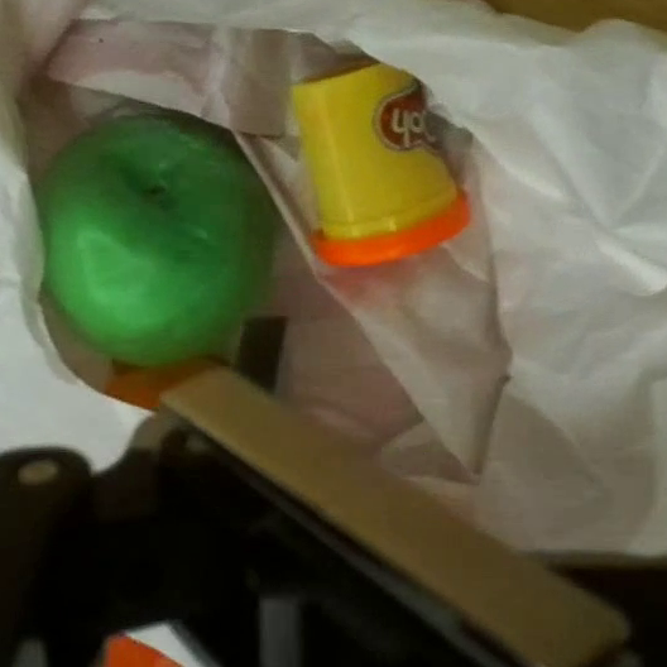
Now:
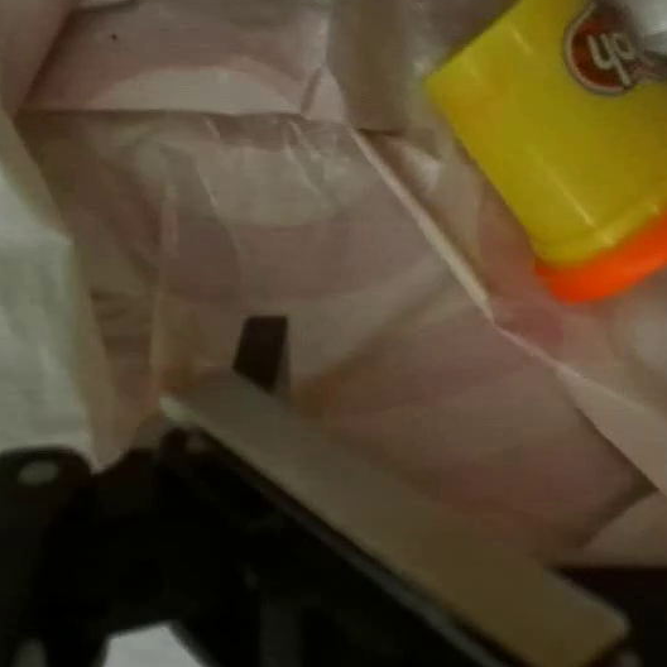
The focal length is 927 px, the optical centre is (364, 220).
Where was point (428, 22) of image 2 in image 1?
[300, 66]
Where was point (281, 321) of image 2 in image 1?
on the gripper
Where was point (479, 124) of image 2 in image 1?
[308, 143]
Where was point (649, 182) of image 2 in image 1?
[397, 203]
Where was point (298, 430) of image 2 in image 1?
on the gripper
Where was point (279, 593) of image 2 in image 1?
on the gripper
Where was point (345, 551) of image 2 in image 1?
on the gripper
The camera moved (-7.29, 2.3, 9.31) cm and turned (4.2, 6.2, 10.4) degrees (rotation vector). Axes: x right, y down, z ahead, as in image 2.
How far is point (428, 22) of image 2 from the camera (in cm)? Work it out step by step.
Same point in image 1: (300, 66)
Lens distortion: small
With the camera's turn undone = (300, 66) rotated by (-4.2, -6.2, -10.4) degrees = (179, 156)
Parallax in x = 179 - 428 = -249 px
Pixels from centre = 179 - 364 = -185 px
Depth = (focal length × move right - pixels from centre × move ahead) / parallax = (927 × (-7.29) - (-185) × 9.31) / (-249) = (-6757.83 - (-1722.35)) / (-249) = -5035.48 / (-249) = 20.2 cm
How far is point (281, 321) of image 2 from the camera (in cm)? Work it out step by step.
Same point in image 1: it moves with the camera, so can't triangulate
Depth by eye ≈ 15.2 cm
